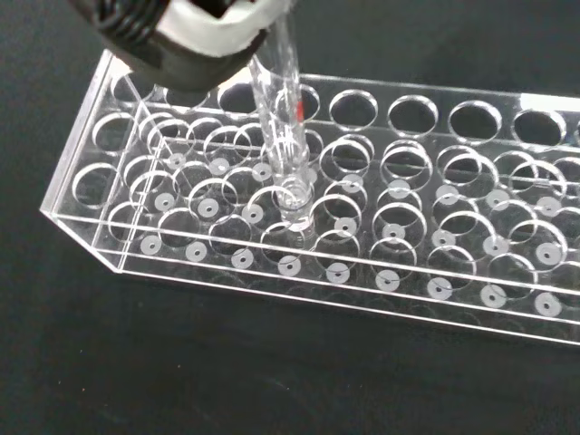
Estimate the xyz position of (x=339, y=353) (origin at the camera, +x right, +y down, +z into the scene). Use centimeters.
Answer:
(2.2, 6.2, 25.5)

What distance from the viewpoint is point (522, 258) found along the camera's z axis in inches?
10.06

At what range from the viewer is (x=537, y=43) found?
12.55 inches

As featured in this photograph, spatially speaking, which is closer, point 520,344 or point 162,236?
point 520,344

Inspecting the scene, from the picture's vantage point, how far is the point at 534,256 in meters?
0.259

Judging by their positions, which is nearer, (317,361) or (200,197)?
(317,361)

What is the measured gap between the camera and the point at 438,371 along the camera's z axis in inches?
9.78

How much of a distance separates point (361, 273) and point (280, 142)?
0.090 meters

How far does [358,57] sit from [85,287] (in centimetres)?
19.8

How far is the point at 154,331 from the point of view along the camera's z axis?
267 mm

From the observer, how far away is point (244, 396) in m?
0.251

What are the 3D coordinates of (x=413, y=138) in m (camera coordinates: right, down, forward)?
(0.049, -0.032, 0.222)

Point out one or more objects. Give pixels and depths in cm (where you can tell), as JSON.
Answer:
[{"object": "clear rack", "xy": [308, 244]}, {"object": "black cloth", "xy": [181, 362], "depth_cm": 26.0}]

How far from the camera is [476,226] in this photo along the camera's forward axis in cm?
26.8

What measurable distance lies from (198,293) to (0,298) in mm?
101

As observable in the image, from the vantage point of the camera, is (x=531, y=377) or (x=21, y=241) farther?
(x=21, y=241)

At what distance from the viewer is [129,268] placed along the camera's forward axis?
28.0 centimetres

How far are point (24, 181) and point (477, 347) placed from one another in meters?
0.251
